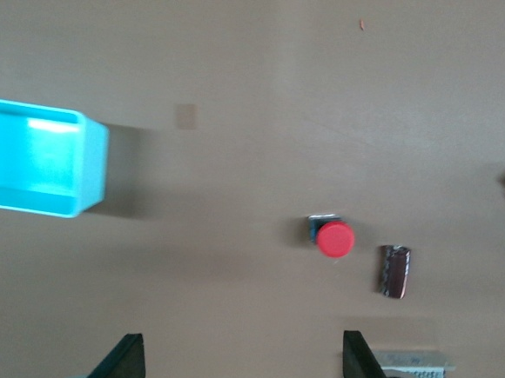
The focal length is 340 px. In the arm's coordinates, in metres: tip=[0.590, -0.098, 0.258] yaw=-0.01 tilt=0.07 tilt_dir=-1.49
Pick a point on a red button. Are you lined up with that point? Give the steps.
Red button: at (336, 236)
Spot straight below the gripper: (256, 229)
Error right in the picture: about 0.083 m
Error up in the picture: about 0.007 m (as if seen from straight overhead; perspective puts the point's pixel below the landing spot)
Picture right, in the arm's axes = (cos(yaw), sin(yaw)) = (cos(-0.01), sin(-0.01)) = (1.000, -0.010)
Picture up, in the arm's axes = (-sin(yaw), cos(yaw)) = (0.010, 1.000)
Move = error right * picture right + error up * picture up = 0.083 * (1.000, -0.010) + 0.007 * (0.010, 1.000) = (0.083, 0.006) m
Target = tip + move = (0.590, -0.098) + (0.083, 0.006) = (0.673, -0.092) m
Length of the move = sqrt(0.083^2 + 0.006^2) = 0.083 m
Lined up (within 0.02 m)? 0.083 >= 0.02, so no
